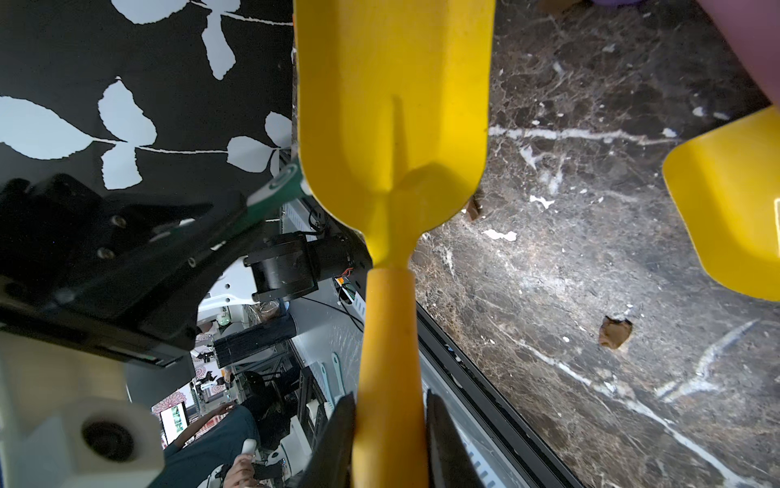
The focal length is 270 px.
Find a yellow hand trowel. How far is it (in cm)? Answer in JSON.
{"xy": [394, 59], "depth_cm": 10.1}
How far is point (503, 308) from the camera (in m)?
0.263
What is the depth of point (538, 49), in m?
0.197
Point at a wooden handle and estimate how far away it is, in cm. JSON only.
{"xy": [388, 446], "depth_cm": 6.9}
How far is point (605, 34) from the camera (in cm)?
16.9
